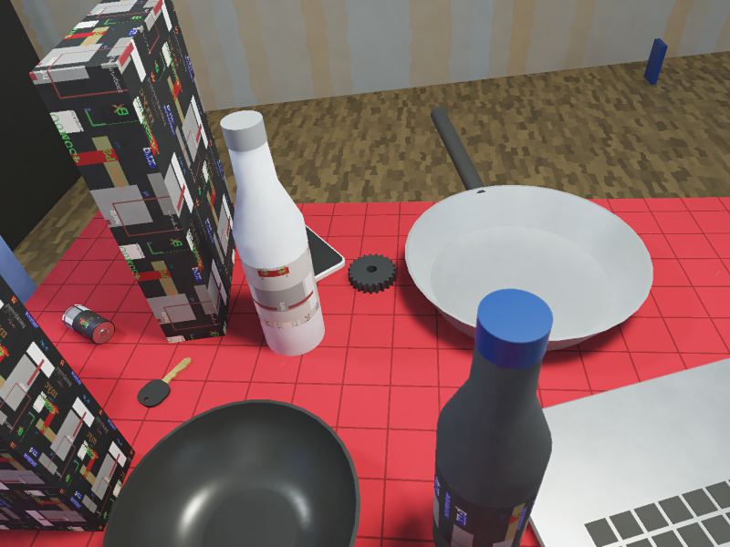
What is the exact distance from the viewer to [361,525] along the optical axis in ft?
1.23

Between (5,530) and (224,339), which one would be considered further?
(224,339)

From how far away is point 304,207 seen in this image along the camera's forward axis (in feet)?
2.24

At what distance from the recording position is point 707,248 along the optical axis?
564mm

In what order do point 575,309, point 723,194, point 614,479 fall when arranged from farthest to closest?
point 723,194
point 575,309
point 614,479

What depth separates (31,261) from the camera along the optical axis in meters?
2.20

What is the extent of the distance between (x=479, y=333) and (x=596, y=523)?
0.23 m

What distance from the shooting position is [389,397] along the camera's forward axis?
453 millimetres

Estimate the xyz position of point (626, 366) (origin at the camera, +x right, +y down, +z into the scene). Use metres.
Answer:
(0.236, 0.084, 0.458)

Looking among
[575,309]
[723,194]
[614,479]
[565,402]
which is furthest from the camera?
[723,194]

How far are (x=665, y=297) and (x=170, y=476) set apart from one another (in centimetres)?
48.8

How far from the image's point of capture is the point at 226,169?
266.3cm

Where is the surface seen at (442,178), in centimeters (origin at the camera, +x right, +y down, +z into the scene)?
(37.1, -45.9, 244.5)

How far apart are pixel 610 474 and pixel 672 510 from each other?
42 mm

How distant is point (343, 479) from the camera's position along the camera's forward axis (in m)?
0.36

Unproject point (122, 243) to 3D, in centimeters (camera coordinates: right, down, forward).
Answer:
(-20.6, -2.5, 43.1)

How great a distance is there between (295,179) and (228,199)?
6.434 ft

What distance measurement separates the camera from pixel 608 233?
0.55 m

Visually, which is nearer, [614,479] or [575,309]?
[614,479]

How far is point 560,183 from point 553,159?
21.2 cm

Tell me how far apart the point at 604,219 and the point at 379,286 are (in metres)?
0.26

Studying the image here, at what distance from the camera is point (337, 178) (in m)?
2.52
